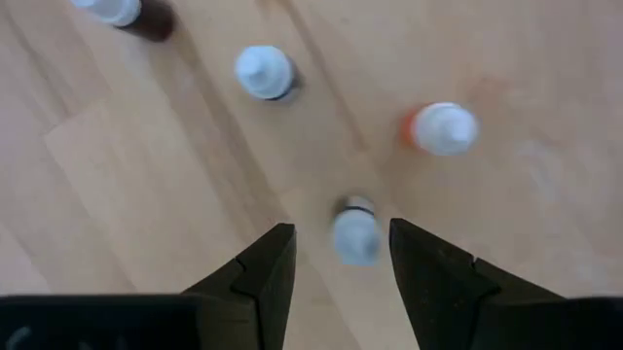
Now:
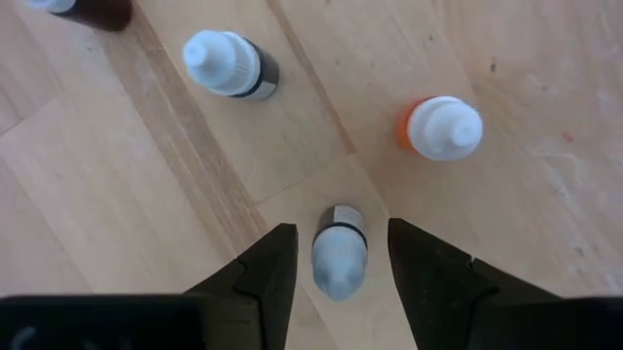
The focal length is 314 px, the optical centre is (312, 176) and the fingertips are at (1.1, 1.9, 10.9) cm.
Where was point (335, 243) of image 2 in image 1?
[353, 223]
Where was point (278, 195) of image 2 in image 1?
[298, 187]
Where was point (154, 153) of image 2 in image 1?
[187, 148]
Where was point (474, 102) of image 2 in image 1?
[469, 107]
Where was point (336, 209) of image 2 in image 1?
[350, 198]
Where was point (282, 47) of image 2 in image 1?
[305, 57]
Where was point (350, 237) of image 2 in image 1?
[366, 218]
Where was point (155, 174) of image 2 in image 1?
[187, 168]
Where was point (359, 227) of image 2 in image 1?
[373, 211]
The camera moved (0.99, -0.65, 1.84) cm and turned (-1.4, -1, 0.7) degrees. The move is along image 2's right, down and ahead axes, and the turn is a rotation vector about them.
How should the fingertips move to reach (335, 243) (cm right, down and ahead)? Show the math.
Match in image 1: (353, 223)
Lens distortion: small
With the camera's turn undone = (353, 223) rotated by (1.4, 1, -0.7) degrees = (359, 215)
Disparity in y = 215 − 243 = -28 px
Pixels from centre = 215 − 176 = 39 px
Depth = (focal length × move down − pixels from centre × move ahead) / disparity = (314 × (-0.65) − 39 × 1.84) / (-28) = (-204.1 − 71.76) / (-28) = -275.86 / (-28) = 9.9 cm
Right of the camera = (x − centre x) × depth / focal length = (335 − 312) × 9.9 / 314 = 0.7 cm
Down from the camera = (y − centre y) × depth / focal length = (243 − 176) × 9.9 / 314 = 2.1 cm
From the fingertips = (right, down, depth) − fingertips = (0.7, 2.1, 9.9) − (1.1, 1.9, 10.9) = (-0.4, 0.2, -1.0) cm
Between the fingers? yes
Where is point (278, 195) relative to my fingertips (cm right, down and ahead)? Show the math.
Match in image 1: (298, 187)
Lens distortion: small
With the camera's turn undone = (298, 187) rotated by (1.4, 1, -0.7) degrees = (304, 179)
Disparity in x = 304 − 278 = 26 px
Pixels from centre = 304 − 312 = -8 px
Depth = (focal length × move right − pixels from centre × move ahead) / disparity = (314 × 0.99 − (-8) × 1.84) / 26 = (310.86 − (-14.72)) / 26 = 325.58 / 26 = 12.5 cm
Right of the camera = (x − centre x) × depth / focal length = (278 − 312) × 12.5 / 314 = -1.4 cm
Down from the camera = (y − centre y) × depth / focal length = (195 − 176) × 12.5 / 314 = 0.8 cm
From the fingertips = (right, down, depth) − fingertips = (-1.4, 0.8, 12.5) − (1.1, 1.9, 10.9) = (-2.5, -1.1, 1.6) cm
Between the fingers? no
